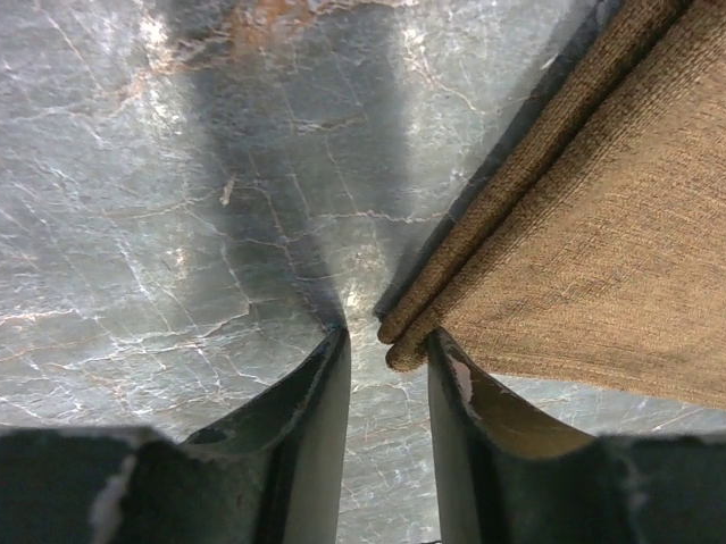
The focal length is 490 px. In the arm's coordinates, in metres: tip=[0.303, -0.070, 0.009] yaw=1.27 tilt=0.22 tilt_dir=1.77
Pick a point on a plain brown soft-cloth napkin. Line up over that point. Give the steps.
Plain brown soft-cloth napkin: at (648, 266)
Going straight down, the gripper lands at: (386, 335)
Error right in the image: about 0.081 m
Error up in the image: about 0.015 m
Image right, in the arm's axes = (cos(yaw), sin(yaw)) = (cos(1.27), sin(1.27)) = (0.296, 0.955)
Image up, in the arm's axes = (-sin(yaw), cos(yaw)) = (-0.955, 0.296)
Move = error right * image right + error up * image up = 0.081 * (0.296, 0.955) + 0.015 * (-0.955, 0.296) = (0.010, 0.082) m
Goal = tip + move = (0.303, -0.070) + (0.010, 0.082) = (0.313, 0.012) m
Distance to move = sqrt(0.010^2 + 0.082^2) = 0.083 m
Already lined up (within 0.02 m)? 0.083 >= 0.02, so no
